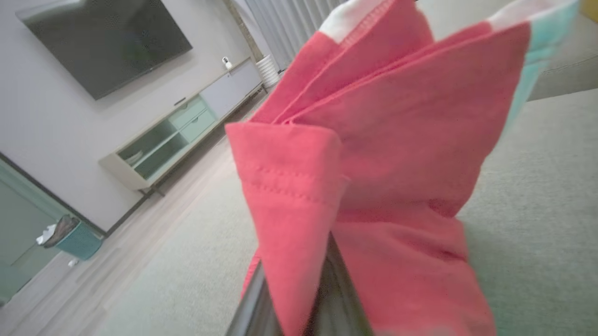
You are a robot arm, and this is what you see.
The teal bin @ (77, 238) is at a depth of 1.680m.
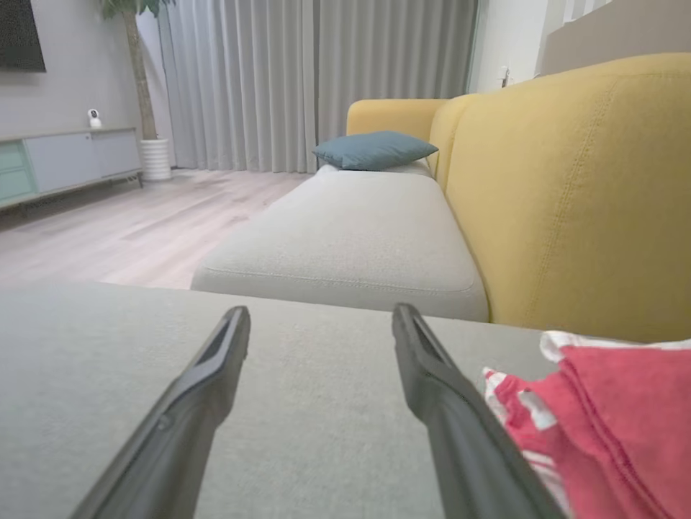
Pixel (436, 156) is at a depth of 1.822m.
